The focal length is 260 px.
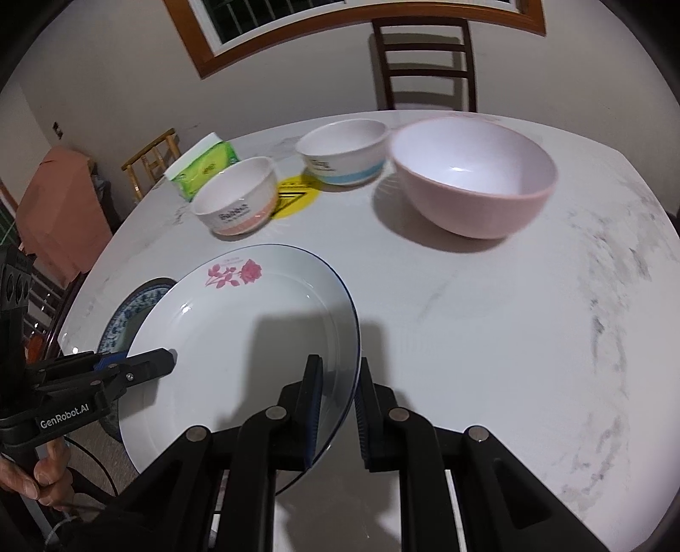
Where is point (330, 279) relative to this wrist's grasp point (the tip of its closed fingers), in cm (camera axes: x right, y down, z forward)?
(-0.4, -4.5, 1.7)

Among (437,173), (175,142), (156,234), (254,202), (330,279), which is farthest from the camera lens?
(175,142)

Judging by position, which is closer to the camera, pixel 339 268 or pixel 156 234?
pixel 339 268

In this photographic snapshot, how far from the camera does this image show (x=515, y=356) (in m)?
0.15

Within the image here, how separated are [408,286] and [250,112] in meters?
1.27

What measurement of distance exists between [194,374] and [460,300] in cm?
20.4

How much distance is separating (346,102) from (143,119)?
1276mm

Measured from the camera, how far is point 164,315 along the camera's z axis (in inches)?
6.67

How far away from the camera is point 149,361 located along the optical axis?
0.448ft

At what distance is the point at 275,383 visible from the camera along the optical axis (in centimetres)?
13.8

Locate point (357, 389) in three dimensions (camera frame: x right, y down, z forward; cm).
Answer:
(0.8, 3.7, 9.6)

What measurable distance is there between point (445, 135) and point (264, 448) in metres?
0.29

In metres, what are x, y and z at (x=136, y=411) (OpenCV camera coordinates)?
(-0.129, 0.076, 0.119)

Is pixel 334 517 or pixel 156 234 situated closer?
pixel 334 517

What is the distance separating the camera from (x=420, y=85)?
2.504ft

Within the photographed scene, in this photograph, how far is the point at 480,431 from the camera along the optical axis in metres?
0.06

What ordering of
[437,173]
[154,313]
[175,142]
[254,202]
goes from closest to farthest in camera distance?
[154,313] < [437,173] < [254,202] < [175,142]

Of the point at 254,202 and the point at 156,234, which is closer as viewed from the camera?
the point at 254,202

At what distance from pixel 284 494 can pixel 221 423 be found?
6.7cm

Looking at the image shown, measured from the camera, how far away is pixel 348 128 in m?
0.31

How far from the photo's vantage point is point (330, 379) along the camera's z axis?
12.6 centimetres

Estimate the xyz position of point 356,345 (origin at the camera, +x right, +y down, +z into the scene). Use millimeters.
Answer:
(9, 23, 115)

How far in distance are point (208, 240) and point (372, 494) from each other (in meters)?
0.35

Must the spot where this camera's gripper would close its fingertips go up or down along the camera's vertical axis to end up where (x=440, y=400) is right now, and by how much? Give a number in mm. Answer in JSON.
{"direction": "down", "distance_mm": 35}

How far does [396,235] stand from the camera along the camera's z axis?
24.5 cm

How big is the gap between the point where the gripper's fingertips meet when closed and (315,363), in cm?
2.3

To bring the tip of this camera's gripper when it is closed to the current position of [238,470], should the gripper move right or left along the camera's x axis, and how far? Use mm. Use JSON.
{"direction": "left", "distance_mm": 25}
